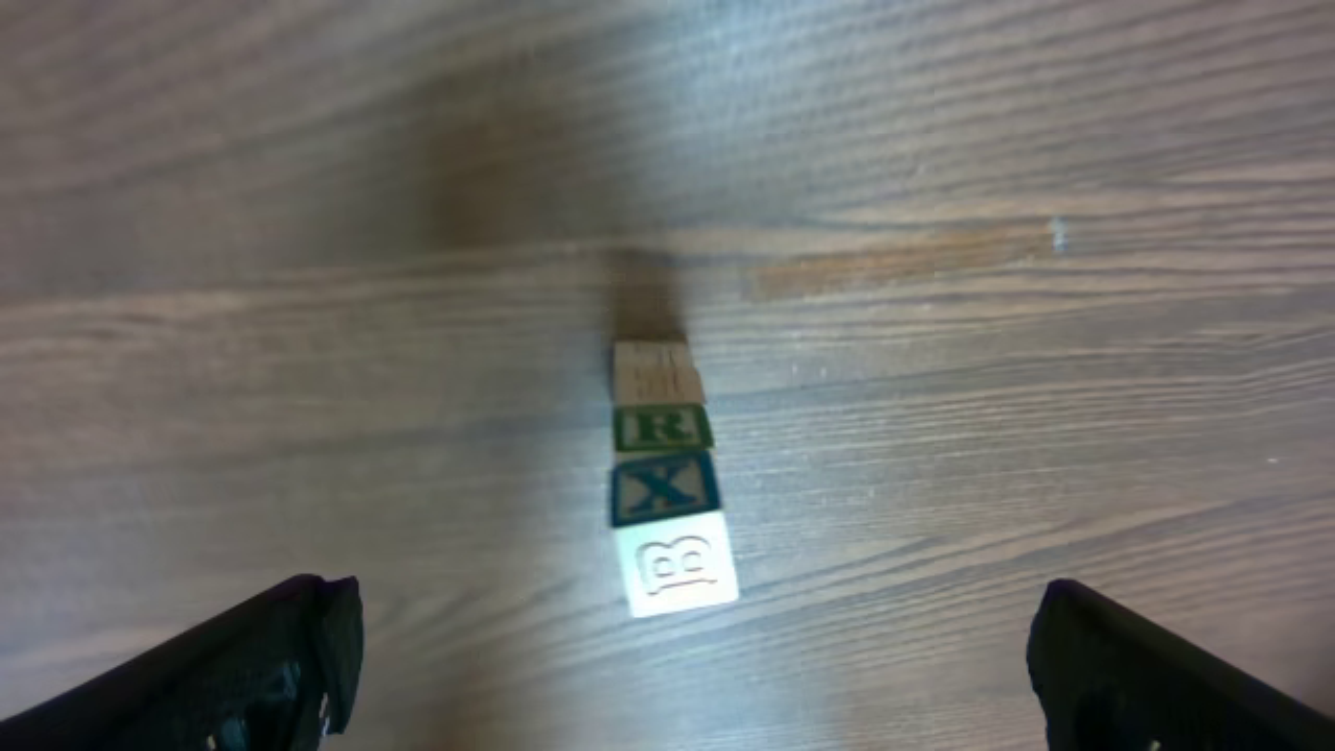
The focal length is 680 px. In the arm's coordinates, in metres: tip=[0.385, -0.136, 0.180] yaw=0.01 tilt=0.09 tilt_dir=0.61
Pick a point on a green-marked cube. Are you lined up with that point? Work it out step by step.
Green-marked cube: at (664, 426)
Going straight down, the gripper lands at: (632, 276)
Gap right in the image ≈ 0.008 m
Gap up in the image ≈ -0.028 m
Image right, in the arm's axes = (cos(yaw), sin(yaw)) = (cos(0.01), sin(0.01)) = (1.000, 0.010)
Image up, in the arm's axes = (-sin(yaw), cos(yaw)) = (-0.010, 1.000)
Move = gap right * image right + gap up * image up = 0.008 * (1.000, 0.010) + (-0.028) * (-0.010, 1.000) = (0.008, -0.028) m
New position = tip + move = (0.385, -0.136) + (0.008, -0.028) = (0.393, -0.164) m
Length of the move = sqrt(0.008^2 + (-0.028)^2) = 0.029 m
Lined up (within 0.02 m)? 0.029 >= 0.02, so no
